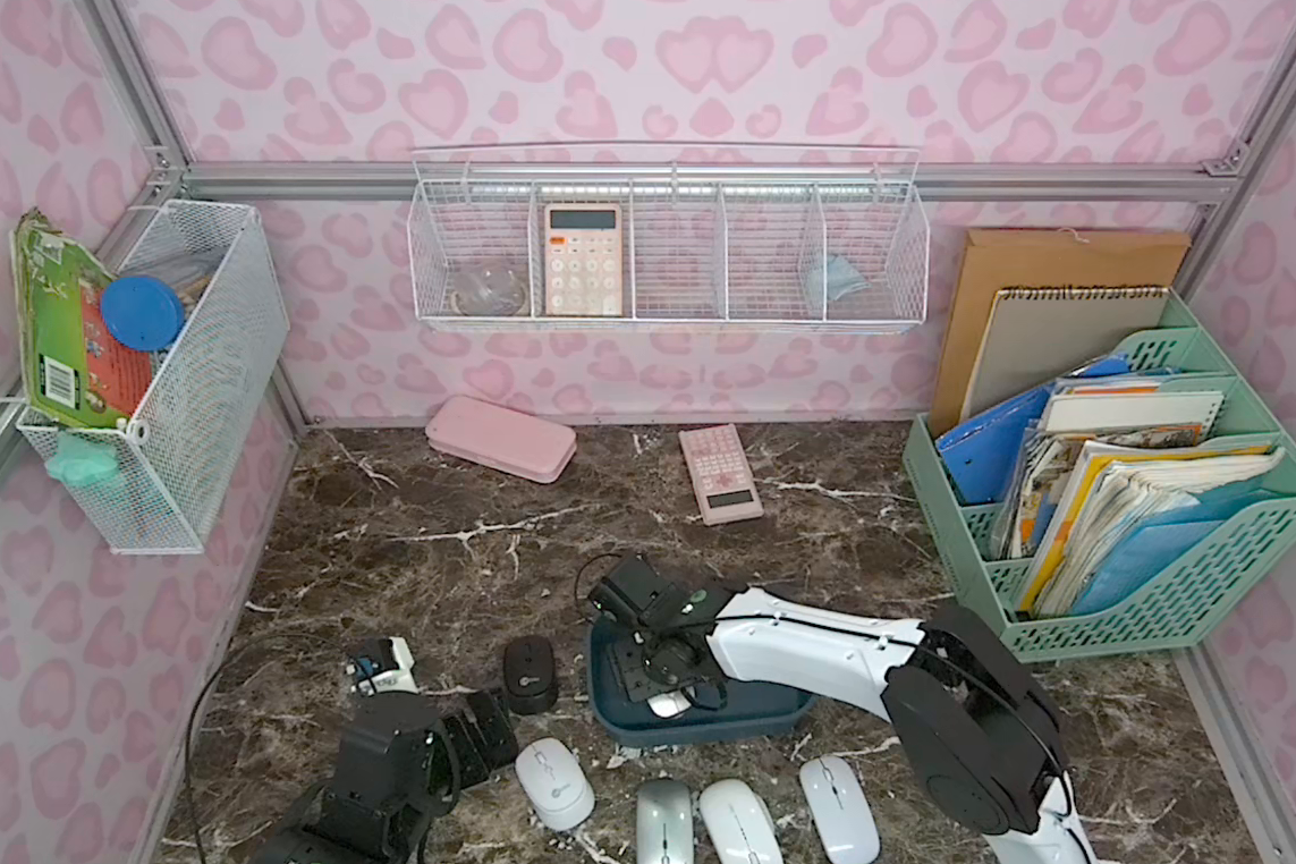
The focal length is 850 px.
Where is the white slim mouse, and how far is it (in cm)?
(746, 837), 83.0 cm
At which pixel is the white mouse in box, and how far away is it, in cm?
(839, 807), 85.2 cm
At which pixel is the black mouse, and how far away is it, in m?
(530, 662), 0.957 m
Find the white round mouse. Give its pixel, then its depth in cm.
(550, 776), 87.1 cm
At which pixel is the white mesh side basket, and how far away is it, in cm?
(159, 486), 74.6 cm
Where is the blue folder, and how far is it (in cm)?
(975, 458), 102.1 cm
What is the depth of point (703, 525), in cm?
111.0
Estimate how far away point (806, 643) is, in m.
0.632
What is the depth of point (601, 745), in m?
0.923
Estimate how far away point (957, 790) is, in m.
0.549
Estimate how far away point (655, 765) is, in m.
0.906
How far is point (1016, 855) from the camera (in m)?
0.583
